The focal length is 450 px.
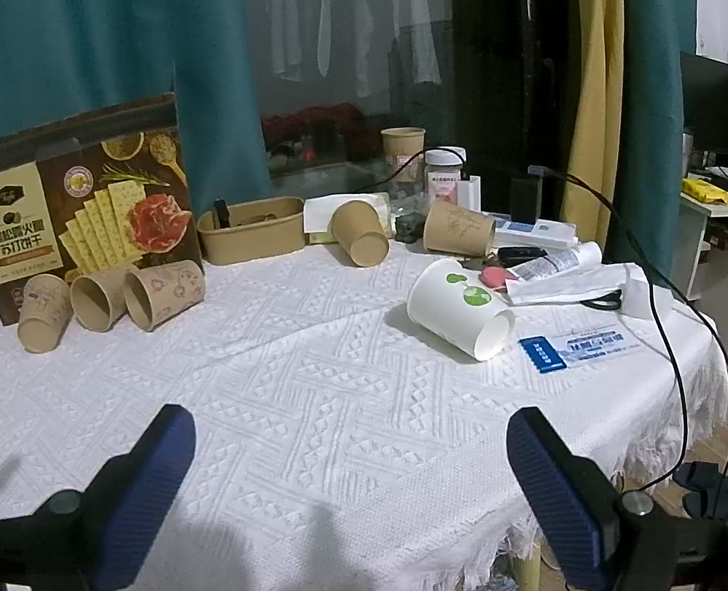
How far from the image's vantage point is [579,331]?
0.415 meters

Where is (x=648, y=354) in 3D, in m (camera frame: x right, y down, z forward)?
(0.276, 0.059, 0.369)

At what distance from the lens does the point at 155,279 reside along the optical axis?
0.464 meters

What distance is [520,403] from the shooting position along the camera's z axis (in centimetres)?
34.3

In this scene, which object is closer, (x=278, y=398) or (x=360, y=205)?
(x=278, y=398)

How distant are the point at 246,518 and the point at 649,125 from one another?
104.7 cm

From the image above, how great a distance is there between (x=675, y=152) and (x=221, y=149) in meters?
0.938

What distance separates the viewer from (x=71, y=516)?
6.3 cm

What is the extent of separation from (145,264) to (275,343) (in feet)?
0.851

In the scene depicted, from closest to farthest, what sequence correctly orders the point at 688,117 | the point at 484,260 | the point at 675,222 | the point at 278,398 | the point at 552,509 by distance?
the point at 552,509, the point at 278,398, the point at 484,260, the point at 675,222, the point at 688,117

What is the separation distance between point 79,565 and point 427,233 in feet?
1.825

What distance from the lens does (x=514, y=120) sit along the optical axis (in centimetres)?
108.9

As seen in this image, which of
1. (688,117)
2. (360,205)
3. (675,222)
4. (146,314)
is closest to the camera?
(146,314)

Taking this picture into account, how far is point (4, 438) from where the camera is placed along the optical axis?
30.8 centimetres

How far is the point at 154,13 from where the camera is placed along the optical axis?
1.664ft

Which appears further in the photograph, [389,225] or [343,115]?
[343,115]

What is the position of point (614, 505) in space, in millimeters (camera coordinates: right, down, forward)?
(50, 42, 72)

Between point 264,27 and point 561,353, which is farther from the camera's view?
point 264,27

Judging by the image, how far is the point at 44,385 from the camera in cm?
38.4

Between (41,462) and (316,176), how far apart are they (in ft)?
3.314

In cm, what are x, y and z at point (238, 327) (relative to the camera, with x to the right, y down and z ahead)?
(-13.8, 3.5, 47.9)

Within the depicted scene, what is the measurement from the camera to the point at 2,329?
0.490m

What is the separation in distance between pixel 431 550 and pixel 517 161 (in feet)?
3.588
